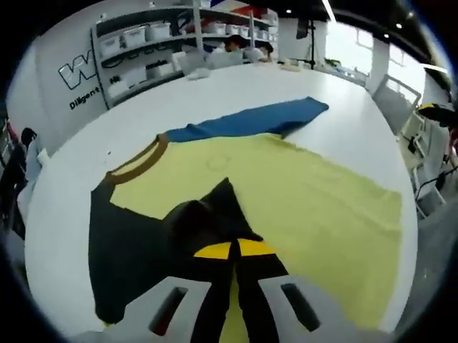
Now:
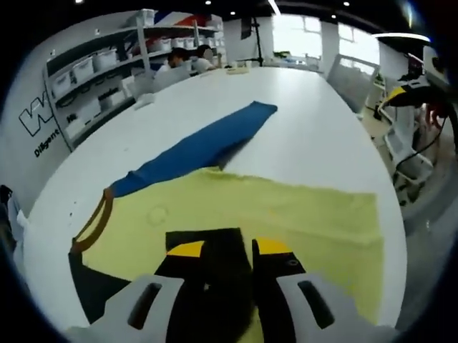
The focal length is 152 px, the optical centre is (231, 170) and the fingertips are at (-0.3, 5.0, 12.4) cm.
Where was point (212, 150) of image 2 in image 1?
[274, 123]
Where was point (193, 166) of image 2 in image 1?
[257, 130]
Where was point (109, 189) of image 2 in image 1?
[163, 135]
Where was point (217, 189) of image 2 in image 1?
[277, 151]
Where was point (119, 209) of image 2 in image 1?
[173, 152]
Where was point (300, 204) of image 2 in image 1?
[344, 181]
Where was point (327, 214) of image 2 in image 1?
[364, 196]
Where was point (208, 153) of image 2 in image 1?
[271, 124]
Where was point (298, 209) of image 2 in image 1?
[342, 184]
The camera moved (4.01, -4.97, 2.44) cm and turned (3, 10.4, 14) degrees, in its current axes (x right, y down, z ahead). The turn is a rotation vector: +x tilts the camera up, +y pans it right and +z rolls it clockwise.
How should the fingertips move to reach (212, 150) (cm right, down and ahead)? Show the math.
Match in image 1: (274, 123)
Lens distortion: too large to triangulate
Estimated depth ~ 25.2 cm
Right of the camera = (x - centre x) * depth / focal length = (212 - 231) * 25.2 / 152 = -3.1 cm
Down from the camera = (y - centre y) * depth / focal length = (150 - 170) * 25.2 / 152 = -3.3 cm
Offset = (right, down, depth) - fingertips = (-3.1, -3.3, 25.2) - (-0.3, 5.0, 12.4) = (-2.8, -8.3, 12.8) cm
Between the fingers? no
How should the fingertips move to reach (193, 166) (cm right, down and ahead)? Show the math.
Match in image 1: (257, 130)
Lens distortion: small
Without the rotation = (257, 130) rotated by (-3, -10.4, -14) degrees = (220, 137)
Shift in y = 137 - 166 = -29 px
Pixels from centre = 137 - 170 = -33 px
Depth = (focal length * move down - pixels from centre * move ahead) / shift = (152 * (-4.97) - (-33) * 2.44) / (-29) = (-755.44 - (-80.52)) / (-29) = -674.92 / (-29) = 23.3 cm
Right of the camera ~ -6.0 cm
Down from the camera ~ -0.6 cm
Offset = (right, down, depth) - fingertips = (-6.0, -0.6, 23.3) - (-0.3, 5.0, 12.4) = (-5.7, -5.6, 10.9) cm
Between the fingers? no
